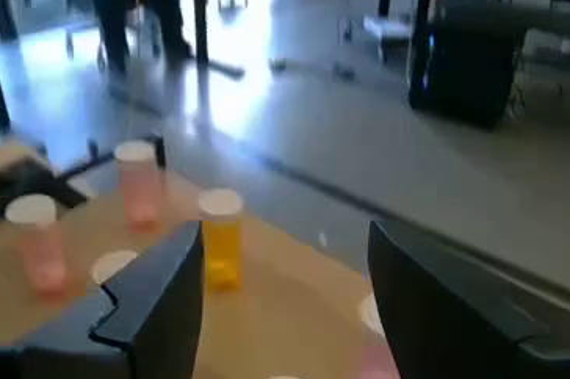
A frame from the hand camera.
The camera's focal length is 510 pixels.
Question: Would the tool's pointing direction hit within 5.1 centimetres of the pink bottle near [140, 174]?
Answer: No

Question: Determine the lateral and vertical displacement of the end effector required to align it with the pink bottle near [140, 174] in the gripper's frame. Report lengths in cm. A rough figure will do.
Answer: 8 centimetres left, 8 centimetres down

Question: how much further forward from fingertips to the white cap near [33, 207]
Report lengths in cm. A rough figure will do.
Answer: 17 centimetres

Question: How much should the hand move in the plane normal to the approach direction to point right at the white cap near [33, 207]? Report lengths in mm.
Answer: 134 millimetres left, 77 millimetres down

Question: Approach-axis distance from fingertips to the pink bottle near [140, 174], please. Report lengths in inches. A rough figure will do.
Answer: 9 inches

